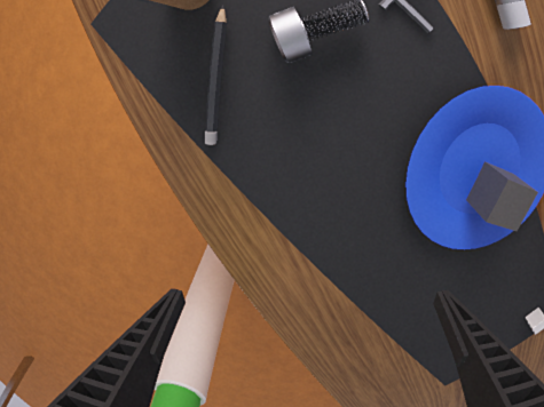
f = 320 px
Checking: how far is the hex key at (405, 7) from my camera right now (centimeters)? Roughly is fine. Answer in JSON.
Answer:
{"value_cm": 19}
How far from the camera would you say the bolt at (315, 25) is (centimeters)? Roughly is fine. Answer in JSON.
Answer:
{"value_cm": 19}
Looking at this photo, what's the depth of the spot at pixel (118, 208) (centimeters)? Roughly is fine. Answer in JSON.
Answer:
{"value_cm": 104}
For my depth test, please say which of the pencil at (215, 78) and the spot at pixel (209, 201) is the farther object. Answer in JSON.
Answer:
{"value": "spot at pixel (209, 201)"}
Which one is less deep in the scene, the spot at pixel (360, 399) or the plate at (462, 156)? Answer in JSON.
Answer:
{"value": "plate at (462, 156)"}
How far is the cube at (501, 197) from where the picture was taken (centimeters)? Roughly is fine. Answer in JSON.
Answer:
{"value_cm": 21}
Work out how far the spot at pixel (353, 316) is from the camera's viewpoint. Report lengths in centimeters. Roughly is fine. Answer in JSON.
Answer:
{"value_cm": 35}
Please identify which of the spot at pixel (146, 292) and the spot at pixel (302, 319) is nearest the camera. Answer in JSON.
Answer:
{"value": "spot at pixel (302, 319)"}
